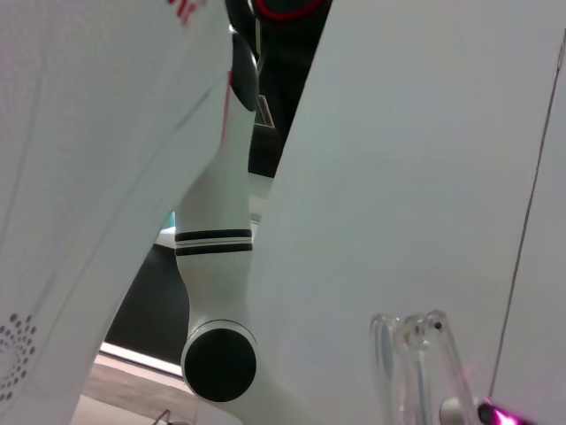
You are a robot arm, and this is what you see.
Operator: closer to camera: the surface at (159,343) or the surface at (539,368)? Tell me briefly.
Robot: The surface at (539,368).
Operator: does the surface at (305,158) sit closer to the lens than the surface at (532,359) does
(yes/no)
Robot: no
Operator: How far is the surface at (506,203) from me, looking through this camera in centimetres? Answer in a sentence.
Robot: That's 77.9 centimetres.
Operator: What's the distance to the surface at (119,406) from the camera position in centimetres? Tell me briefly.
Robot: Estimated at 501.7 centimetres.
Operator: Estimate how far the surface at (532,359) lies from the surface at (119,406) in the physical scene. Report lengths in centimetres. Tell me briefly.
Robot: approx 497.5 centimetres
